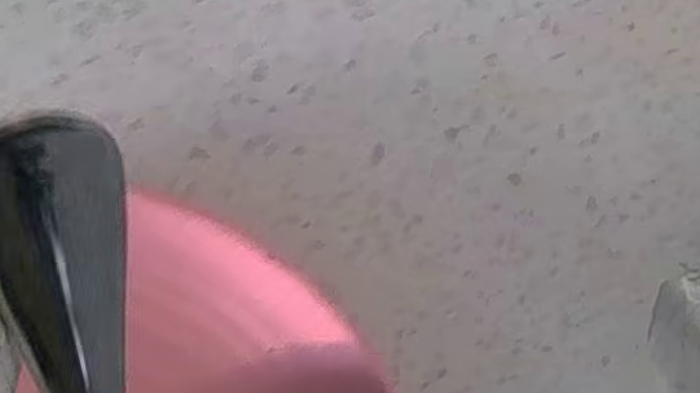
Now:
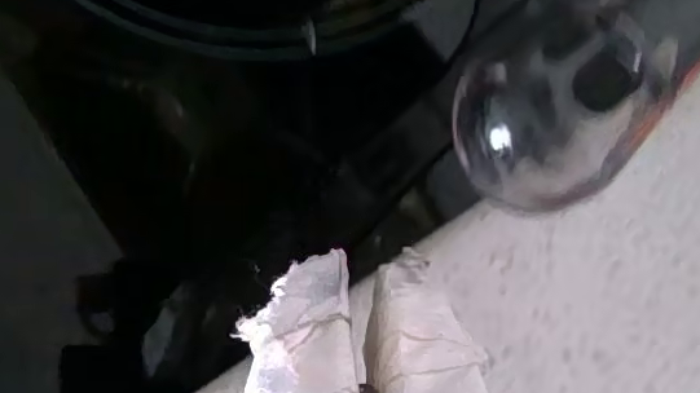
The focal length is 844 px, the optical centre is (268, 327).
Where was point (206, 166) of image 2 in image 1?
out of view
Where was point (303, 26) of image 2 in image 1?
out of view
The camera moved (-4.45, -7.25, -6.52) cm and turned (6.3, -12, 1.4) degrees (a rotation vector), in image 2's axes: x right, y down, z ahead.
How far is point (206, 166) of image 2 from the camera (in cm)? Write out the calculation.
Match in image 1: out of view, so can't triangulate
Depth by eye ≈ 25.6 cm
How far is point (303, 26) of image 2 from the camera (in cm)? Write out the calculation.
Match in image 1: out of view, so can't triangulate
Depth by eye ≈ 25.9 cm
